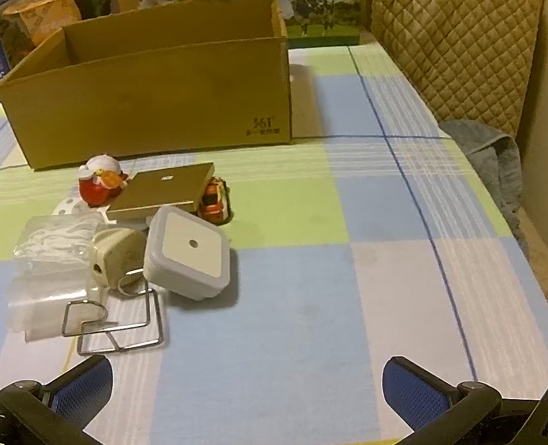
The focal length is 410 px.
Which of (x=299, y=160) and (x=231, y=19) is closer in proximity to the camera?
(x=299, y=160)

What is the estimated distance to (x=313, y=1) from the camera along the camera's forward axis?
62.4 centimetres

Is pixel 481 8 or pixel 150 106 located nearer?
pixel 150 106

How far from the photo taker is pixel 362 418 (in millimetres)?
235

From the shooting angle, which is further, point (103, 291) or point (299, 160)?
point (299, 160)

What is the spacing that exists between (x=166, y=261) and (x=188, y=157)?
21.1 cm

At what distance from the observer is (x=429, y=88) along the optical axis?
0.81m

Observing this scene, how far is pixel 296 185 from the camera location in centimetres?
41.1

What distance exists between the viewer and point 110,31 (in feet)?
1.76

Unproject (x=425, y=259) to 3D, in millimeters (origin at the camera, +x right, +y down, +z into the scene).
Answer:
(127, 29, 330)

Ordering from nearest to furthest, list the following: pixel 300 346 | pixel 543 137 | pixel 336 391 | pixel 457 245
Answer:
pixel 336 391, pixel 300 346, pixel 457 245, pixel 543 137

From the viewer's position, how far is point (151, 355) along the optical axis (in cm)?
27.4

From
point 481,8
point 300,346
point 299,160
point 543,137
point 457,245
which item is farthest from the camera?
point 543,137

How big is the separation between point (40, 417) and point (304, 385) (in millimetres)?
211

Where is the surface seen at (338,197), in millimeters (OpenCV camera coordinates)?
(62, -24, 394)

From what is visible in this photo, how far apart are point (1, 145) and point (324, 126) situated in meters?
0.47

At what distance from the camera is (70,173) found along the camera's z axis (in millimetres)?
453

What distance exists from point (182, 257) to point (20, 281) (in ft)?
0.58

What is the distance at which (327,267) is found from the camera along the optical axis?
1.080ft

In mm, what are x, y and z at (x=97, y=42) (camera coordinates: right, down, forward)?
(-262, -280, 547)

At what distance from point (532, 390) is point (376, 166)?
27.2 centimetres

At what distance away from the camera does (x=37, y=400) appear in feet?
0.24

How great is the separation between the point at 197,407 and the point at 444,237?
9.83 inches
